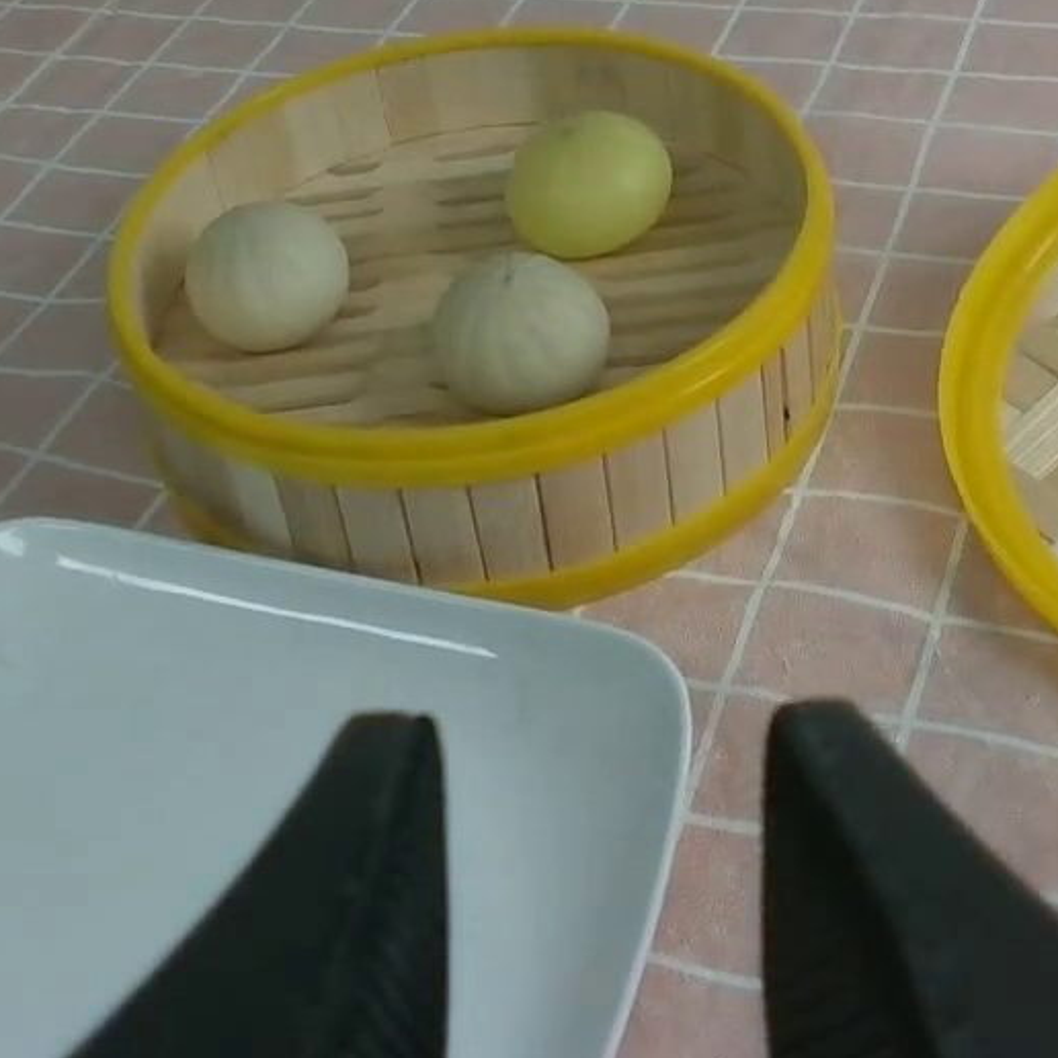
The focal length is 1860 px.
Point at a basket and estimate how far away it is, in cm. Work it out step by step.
Position in the image: (331, 468)
Edges: (118, 344), (836, 299)
Apparent size = √((836 - 118)² + (344 - 299)²) = 719 px
True size ≈ 20.8 cm
Depth = focal length · true size / apparent size = 1860 · 20.8 / 719 = 53.8 cm
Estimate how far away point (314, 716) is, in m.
0.498
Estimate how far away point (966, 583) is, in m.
0.509
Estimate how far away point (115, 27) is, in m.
0.837
